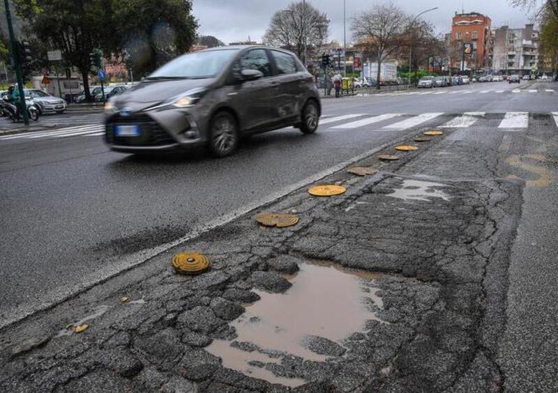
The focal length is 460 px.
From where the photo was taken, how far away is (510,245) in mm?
3188

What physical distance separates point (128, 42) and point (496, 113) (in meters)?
28.9

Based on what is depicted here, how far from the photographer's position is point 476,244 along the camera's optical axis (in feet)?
10.6

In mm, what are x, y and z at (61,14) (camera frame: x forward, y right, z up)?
(33312, -15717, 13194)

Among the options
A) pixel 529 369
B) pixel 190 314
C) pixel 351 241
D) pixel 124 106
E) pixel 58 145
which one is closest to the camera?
pixel 529 369

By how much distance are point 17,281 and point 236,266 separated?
1.34 meters

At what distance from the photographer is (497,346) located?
2.01 m

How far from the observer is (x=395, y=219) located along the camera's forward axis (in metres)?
3.81

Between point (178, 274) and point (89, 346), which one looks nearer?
point (89, 346)

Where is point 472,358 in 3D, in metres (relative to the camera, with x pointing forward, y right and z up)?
(1.93, 0.81, -0.68)

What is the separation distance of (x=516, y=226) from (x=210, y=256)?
93.3 inches

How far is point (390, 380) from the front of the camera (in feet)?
5.96

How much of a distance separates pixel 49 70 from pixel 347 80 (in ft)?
104

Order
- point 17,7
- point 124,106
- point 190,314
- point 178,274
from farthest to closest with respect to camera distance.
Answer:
point 17,7 → point 124,106 → point 178,274 → point 190,314

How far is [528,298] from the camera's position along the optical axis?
243 cm

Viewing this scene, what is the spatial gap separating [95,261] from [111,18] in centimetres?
3482

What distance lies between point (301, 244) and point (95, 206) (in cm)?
232

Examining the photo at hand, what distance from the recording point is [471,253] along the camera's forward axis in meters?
3.06

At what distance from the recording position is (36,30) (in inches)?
1358

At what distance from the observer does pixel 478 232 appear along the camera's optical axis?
136 inches

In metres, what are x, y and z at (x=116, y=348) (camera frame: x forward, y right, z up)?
(2.04, -0.72, -0.67)

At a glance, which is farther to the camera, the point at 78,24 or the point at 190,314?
the point at 78,24

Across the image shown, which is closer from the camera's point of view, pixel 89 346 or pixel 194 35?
pixel 89 346
